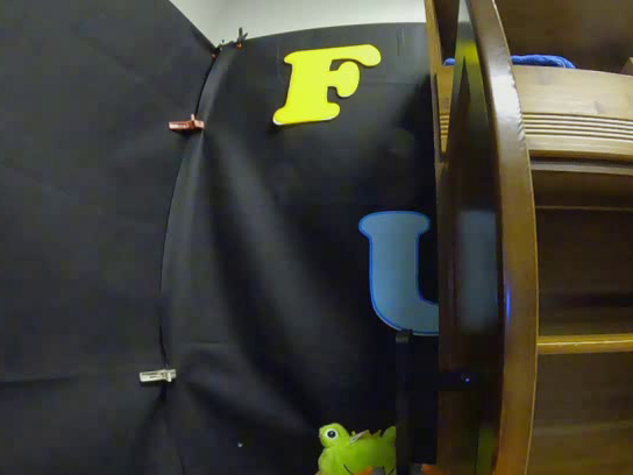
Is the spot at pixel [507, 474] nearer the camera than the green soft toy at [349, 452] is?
Yes.
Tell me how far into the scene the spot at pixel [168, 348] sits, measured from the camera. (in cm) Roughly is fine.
About 83 centimetres.
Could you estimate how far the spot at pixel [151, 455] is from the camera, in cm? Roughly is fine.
68 centimetres, roughly.
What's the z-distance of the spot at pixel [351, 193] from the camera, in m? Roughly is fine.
The depth is 0.89 metres.
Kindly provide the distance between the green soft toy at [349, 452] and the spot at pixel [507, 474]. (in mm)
roughly 448 millimetres
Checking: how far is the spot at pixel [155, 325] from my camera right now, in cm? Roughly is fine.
81 centimetres, roughly.
